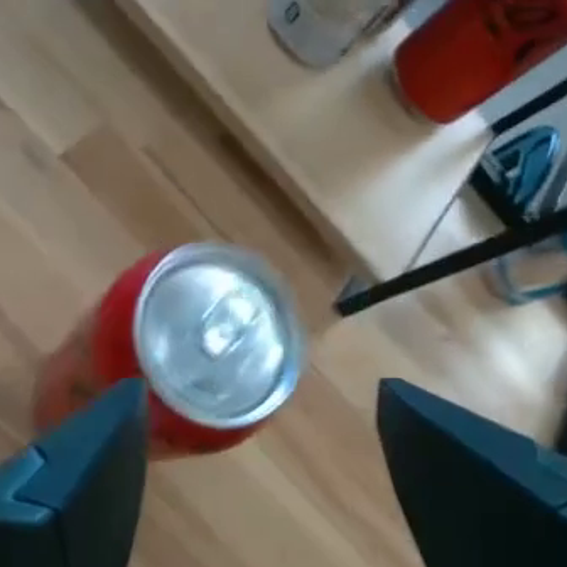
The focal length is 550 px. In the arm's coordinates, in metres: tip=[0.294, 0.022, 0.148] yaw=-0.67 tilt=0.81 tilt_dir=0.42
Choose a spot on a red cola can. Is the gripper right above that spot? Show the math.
Red cola can: pixel (191, 328)
Where the gripper would land: (194, 424)
Error right in the image ≈ -0.001 m
Error up in the image ≈ 0.026 m
Image right, in the arm's axes = (cos(yaw), sin(yaw)) = (cos(-0.67), sin(-0.67)) = (0.784, -0.621)
Image up, in the arm's axes = (-sin(yaw), cos(yaw)) = (0.621, 0.784)
Move = error right * image right + error up * image up = -0.001 * (0.784, -0.621) + 0.026 * (0.621, 0.784) = (0.015, 0.021) m
Goal = tip + move = (0.294, 0.022) + (0.015, 0.021) = (0.309, 0.043) m
Distance to move = sqrt(0.015^2 + 0.021^2) = 0.026 m
Lined up (within 0.02 m)? 0.026 >= 0.02, so no
